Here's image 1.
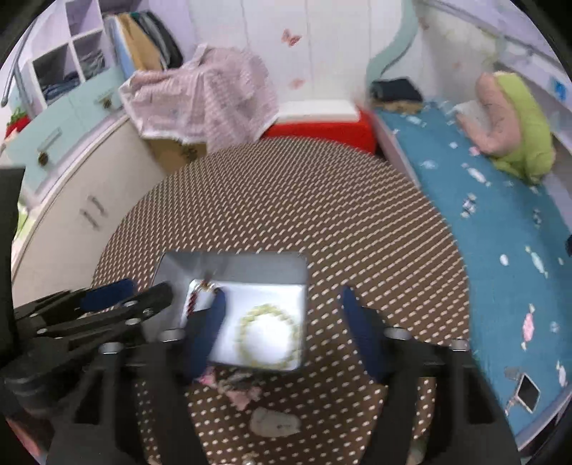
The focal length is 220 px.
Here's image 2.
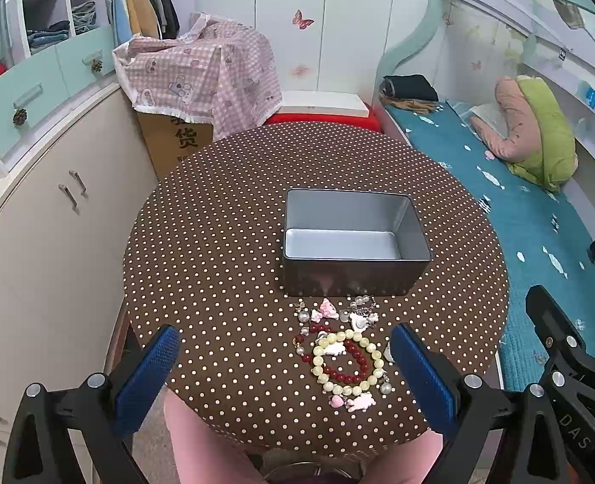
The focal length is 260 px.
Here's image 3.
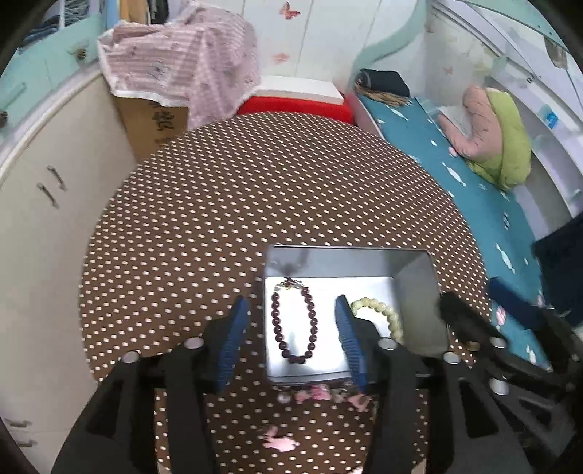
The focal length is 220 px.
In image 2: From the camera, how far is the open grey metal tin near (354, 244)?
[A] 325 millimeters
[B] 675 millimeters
A
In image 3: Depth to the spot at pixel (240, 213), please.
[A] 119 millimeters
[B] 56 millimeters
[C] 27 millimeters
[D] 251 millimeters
D
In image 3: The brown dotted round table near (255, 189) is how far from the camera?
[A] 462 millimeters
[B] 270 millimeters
B
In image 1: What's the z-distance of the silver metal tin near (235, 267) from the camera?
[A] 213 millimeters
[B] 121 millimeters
A
